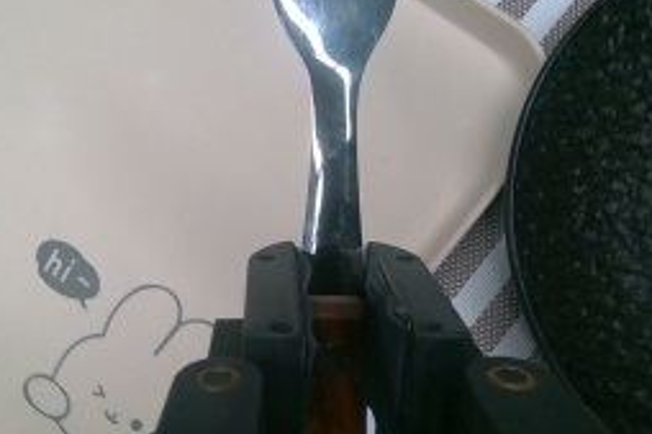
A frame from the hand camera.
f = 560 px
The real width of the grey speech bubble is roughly 1.7 cm.
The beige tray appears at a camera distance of 24.0 cm.
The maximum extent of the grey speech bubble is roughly 3.1 cm.
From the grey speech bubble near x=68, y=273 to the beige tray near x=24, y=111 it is 7.4 cm.
